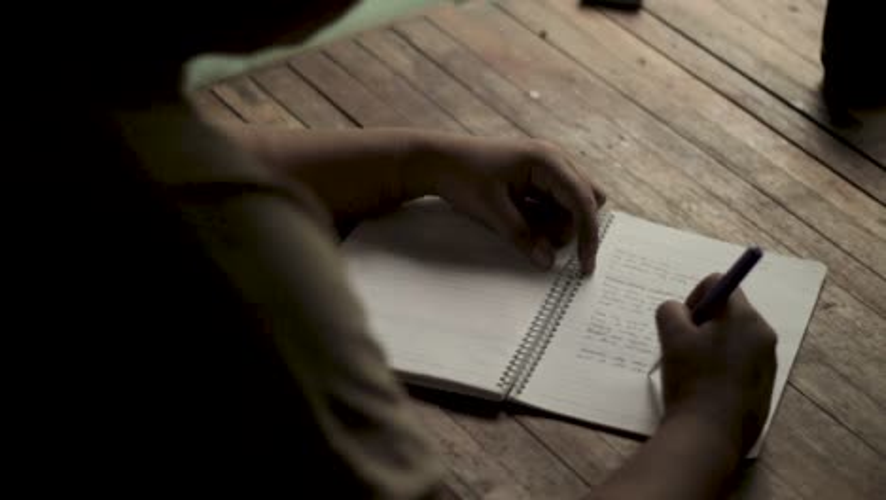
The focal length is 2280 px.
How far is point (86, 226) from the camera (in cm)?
94.4
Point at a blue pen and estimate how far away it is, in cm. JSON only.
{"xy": [722, 288], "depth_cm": 133.4}
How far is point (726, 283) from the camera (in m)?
1.333
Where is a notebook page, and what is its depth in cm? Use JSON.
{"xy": [629, 330], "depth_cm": 139.4}
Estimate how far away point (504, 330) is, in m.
1.384
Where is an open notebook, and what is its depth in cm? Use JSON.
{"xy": [551, 313], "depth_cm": 140.1}
